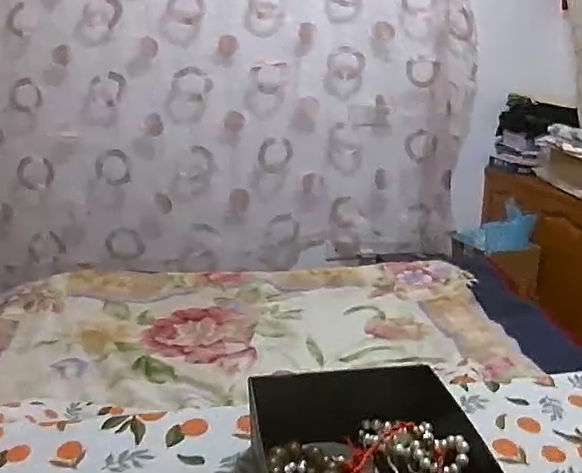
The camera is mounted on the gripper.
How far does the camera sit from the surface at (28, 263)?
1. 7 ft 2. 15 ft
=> 1. 7 ft
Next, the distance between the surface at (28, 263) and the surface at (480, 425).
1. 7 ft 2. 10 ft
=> 1. 7 ft
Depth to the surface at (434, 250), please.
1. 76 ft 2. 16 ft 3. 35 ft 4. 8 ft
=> 4. 8 ft
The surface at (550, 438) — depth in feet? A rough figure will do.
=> 1 ft.
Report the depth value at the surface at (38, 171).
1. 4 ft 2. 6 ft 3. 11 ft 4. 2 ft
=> 2. 6 ft
